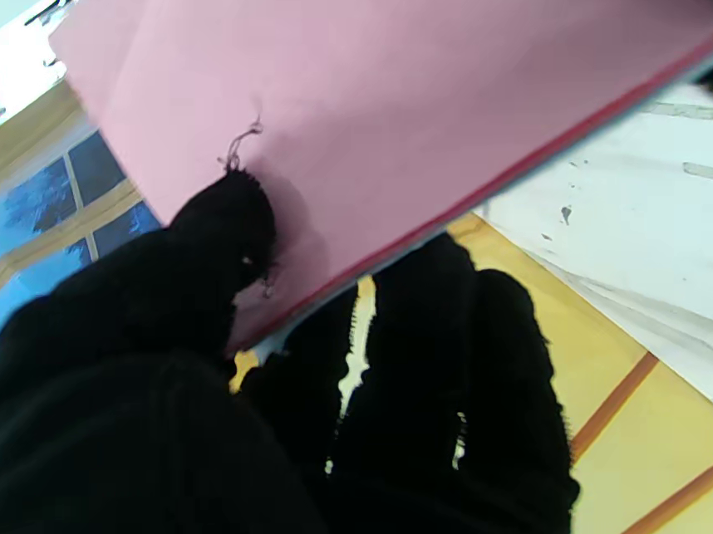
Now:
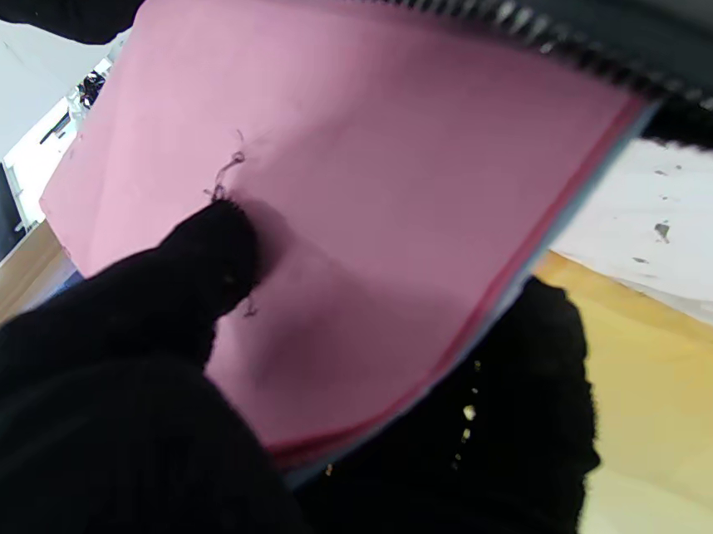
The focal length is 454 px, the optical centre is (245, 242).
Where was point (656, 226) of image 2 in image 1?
[562, 209]
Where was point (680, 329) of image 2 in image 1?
[561, 298]
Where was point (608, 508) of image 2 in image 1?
hidden
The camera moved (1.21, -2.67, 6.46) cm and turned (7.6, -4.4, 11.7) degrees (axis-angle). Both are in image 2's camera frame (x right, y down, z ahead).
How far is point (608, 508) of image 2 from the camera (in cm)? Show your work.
Same point in image 1: hidden, so can't triangulate
Depth by eye: about 32.5 cm
